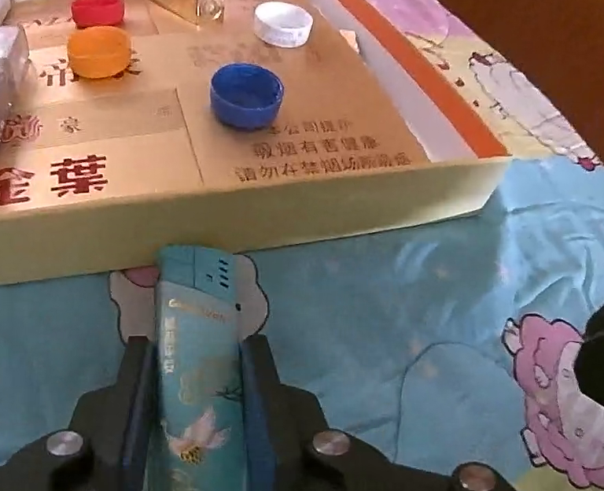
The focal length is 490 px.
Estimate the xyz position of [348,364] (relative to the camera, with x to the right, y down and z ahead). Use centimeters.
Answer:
(1.5, 3.5, 14.2)

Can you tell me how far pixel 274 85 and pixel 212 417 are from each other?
0.140m

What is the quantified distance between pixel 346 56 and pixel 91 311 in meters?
0.186

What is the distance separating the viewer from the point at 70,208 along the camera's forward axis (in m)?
0.116

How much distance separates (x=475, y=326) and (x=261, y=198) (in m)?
0.087

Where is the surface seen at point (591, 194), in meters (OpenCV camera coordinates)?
(0.167, -0.026, 0.238)

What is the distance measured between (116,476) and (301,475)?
1.25 inches

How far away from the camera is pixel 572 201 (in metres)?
0.228

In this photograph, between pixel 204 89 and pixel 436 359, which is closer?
pixel 436 359

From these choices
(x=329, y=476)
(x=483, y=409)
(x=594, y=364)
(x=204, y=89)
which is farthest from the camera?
(x=204, y=89)

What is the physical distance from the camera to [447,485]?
0.076 m

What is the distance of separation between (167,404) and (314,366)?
0.155 feet

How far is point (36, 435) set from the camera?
0.351 ft

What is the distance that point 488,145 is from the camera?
184 millimetres

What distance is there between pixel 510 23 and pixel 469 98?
0.429 metres

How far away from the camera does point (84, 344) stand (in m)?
0.126

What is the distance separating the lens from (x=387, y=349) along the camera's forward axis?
5.84 inches

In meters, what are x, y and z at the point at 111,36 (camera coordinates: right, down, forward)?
(-0.085, -0.097, 0.195)

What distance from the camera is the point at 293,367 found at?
0.137 metres

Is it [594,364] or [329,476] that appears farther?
[594,364]

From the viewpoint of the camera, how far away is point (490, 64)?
1.014 ft

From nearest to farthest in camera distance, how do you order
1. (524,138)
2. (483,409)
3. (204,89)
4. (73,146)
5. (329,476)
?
(329,476), (483,409), (73,146), (204,89), (524,138)
